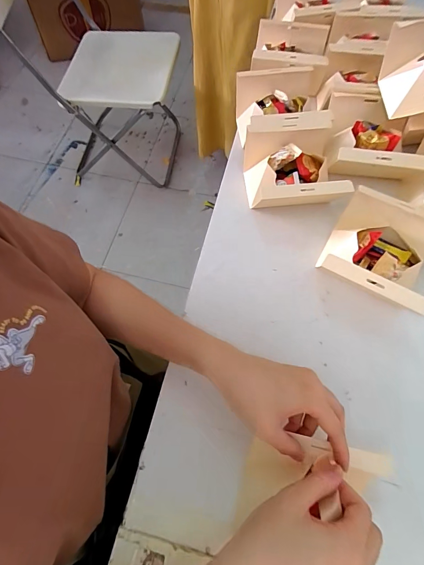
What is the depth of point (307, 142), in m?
0.455
